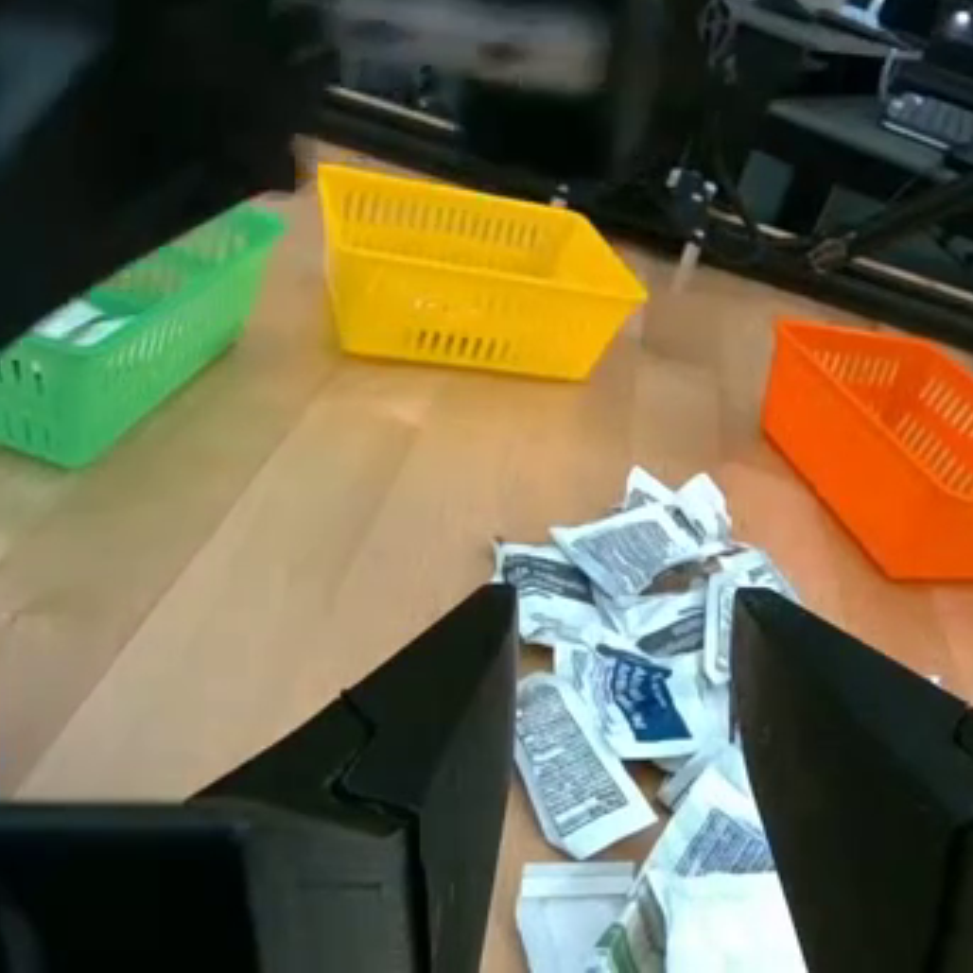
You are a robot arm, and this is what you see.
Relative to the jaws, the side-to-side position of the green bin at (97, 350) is 14.5 centimeters to the left.
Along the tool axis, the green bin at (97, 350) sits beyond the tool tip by 18.2 centimeters.
